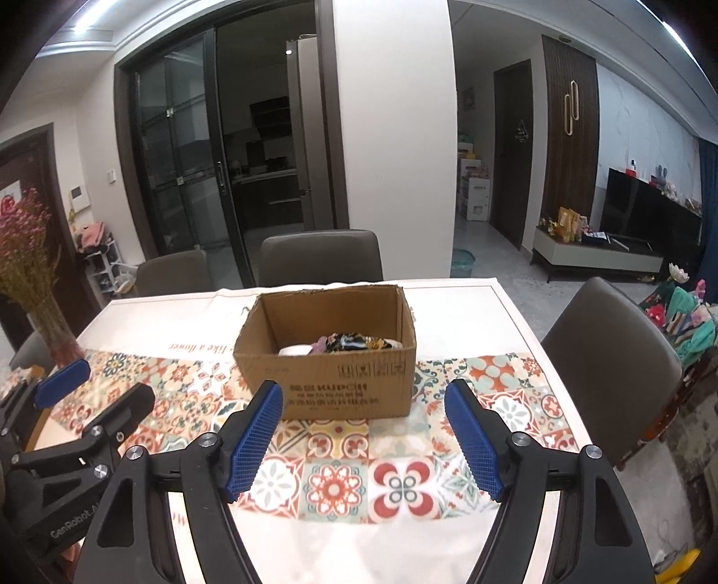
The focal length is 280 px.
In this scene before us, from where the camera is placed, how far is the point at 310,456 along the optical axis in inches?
14.08

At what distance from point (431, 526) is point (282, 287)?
67.2 centimetres

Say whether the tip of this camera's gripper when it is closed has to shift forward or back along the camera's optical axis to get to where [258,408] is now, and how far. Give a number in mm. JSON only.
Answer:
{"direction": "back", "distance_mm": 32}

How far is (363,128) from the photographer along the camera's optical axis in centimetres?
117.7

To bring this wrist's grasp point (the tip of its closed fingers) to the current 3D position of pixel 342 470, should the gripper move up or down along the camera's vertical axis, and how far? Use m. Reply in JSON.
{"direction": "down", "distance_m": 0.186}

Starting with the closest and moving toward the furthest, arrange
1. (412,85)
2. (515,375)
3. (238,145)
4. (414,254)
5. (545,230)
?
(515,375), (412,85), (414,254), (545,230), (238,145)

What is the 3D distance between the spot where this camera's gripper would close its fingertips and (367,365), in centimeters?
20.0

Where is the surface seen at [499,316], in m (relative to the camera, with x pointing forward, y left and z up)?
(0.595, -0.320, -0.015)

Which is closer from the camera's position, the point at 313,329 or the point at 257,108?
the point at 313,329

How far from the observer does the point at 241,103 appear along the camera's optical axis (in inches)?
101.19

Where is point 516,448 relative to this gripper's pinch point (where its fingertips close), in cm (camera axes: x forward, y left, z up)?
(-5.7, -4.9, -0.9)

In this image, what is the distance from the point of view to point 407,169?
1.30 metres

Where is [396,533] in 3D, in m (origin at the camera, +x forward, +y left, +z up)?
(0.257, -0.041, -0.275)

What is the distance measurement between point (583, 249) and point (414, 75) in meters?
1.97

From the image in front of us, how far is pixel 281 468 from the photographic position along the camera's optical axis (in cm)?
33.9

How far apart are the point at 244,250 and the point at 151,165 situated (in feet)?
3.22

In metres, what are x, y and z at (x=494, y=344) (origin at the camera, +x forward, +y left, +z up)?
(0.519, -0.268, -0.071)

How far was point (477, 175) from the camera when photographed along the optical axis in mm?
3204

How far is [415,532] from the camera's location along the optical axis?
25.6cm

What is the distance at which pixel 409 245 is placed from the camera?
5.070ft

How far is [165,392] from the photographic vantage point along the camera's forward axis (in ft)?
1.48

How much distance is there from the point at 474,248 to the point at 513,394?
8.493ft

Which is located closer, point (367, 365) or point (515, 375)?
point (367, 365)

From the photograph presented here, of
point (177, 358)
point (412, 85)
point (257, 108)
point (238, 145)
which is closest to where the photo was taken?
point (177, 358)

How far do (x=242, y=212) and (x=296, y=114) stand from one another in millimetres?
2318

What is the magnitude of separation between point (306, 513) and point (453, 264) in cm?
182.0

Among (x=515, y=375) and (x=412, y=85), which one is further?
(x=412, y=85)
